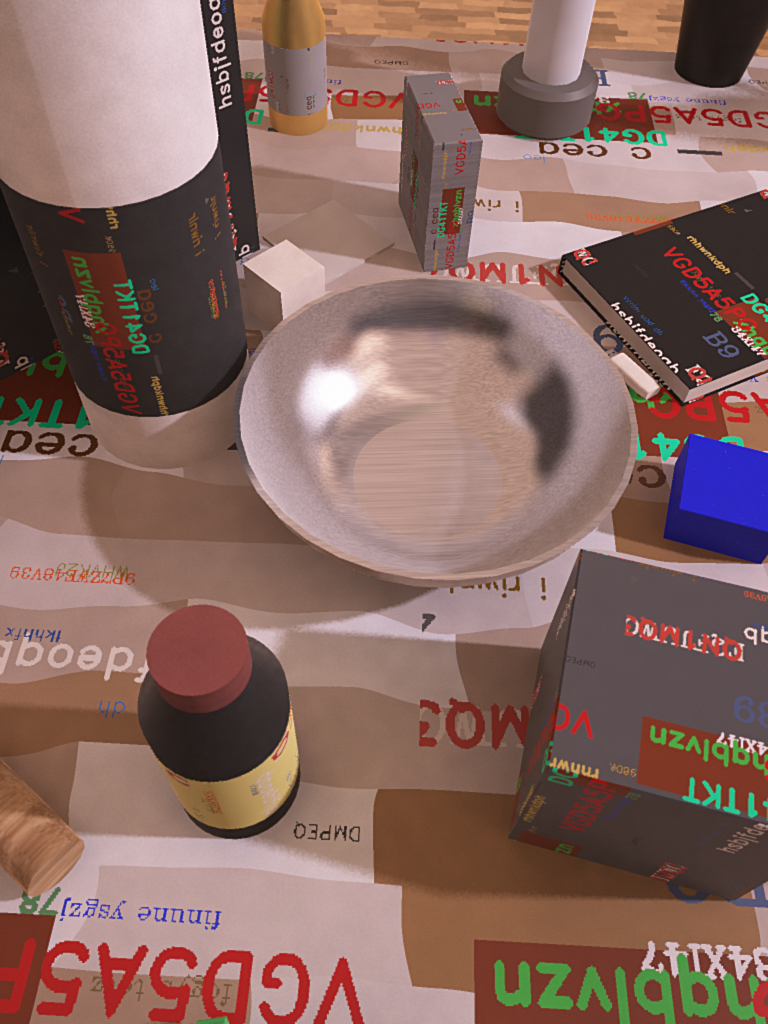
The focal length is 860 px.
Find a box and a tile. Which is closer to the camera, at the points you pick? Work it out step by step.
Box: pixel (651, 728), depth ≈ 28.1 cm
Tile: pixel (332, 239), depth ≈ 55.0 cm
Comparison: 28.1 < 55.0
Closer: box
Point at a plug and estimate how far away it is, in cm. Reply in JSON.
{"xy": [634, 375], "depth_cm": 48.1}
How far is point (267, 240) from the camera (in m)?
0.548
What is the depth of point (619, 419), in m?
0.405
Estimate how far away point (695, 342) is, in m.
0.487
